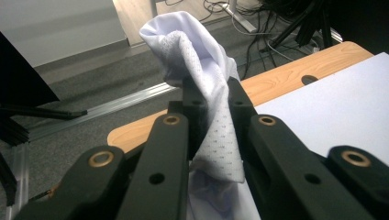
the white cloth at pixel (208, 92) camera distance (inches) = 4
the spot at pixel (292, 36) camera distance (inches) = 65
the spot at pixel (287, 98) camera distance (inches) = 19
